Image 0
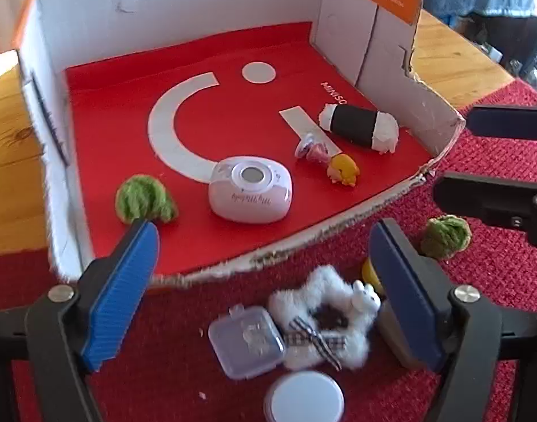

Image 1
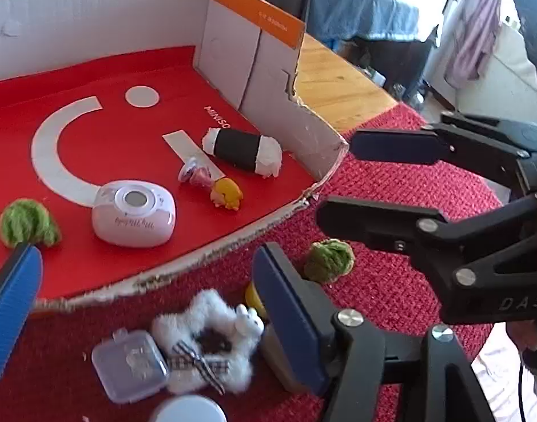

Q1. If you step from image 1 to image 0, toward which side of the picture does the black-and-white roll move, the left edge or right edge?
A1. Right edge.

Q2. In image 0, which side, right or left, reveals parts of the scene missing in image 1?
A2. Left.

